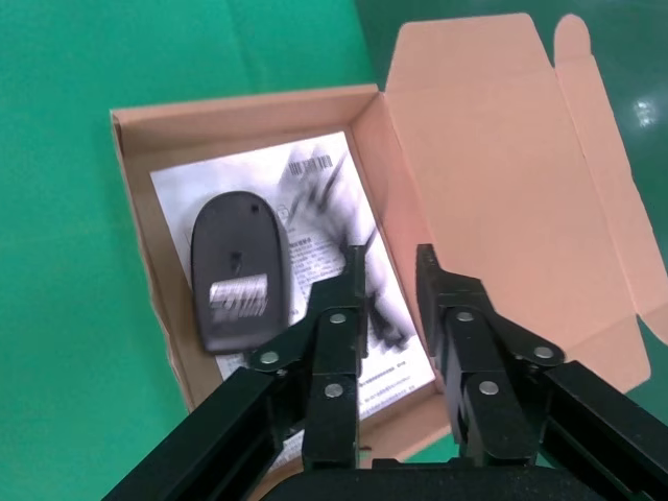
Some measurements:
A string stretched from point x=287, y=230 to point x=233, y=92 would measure 0.114 meters.
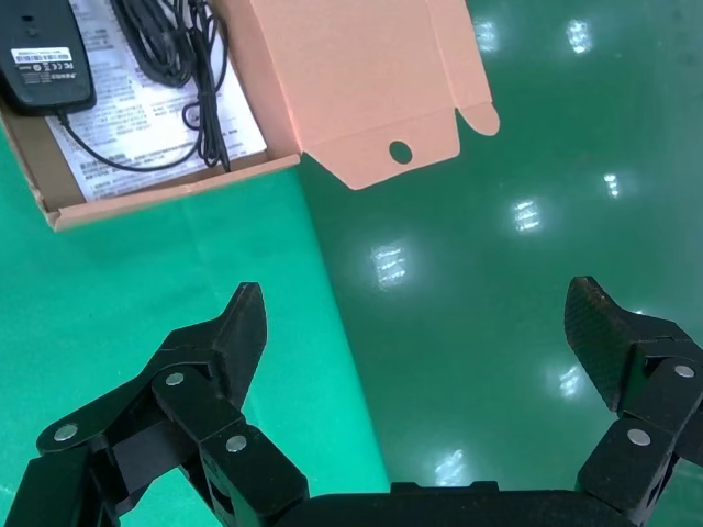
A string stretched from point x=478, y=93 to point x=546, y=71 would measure 0.168 meters.
